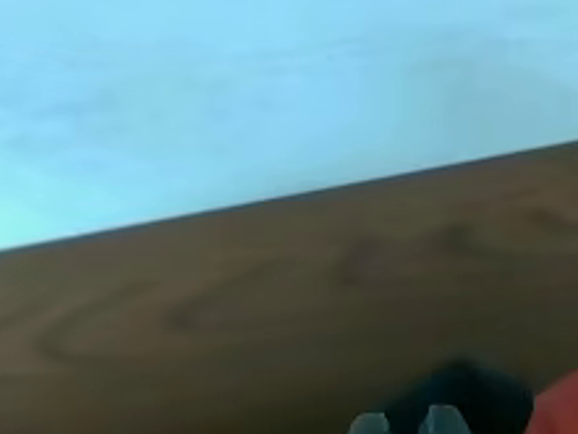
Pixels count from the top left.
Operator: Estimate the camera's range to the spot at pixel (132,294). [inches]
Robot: 28.5 inches
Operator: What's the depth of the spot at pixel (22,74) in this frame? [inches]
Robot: 24.8 inches
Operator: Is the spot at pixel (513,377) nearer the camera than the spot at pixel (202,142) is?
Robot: yes
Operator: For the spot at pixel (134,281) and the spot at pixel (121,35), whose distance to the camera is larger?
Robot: the spot at pixel (134,281)
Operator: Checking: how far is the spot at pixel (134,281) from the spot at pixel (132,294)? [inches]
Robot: 0.5 inches
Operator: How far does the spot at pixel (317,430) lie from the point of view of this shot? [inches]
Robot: 24.0 inches
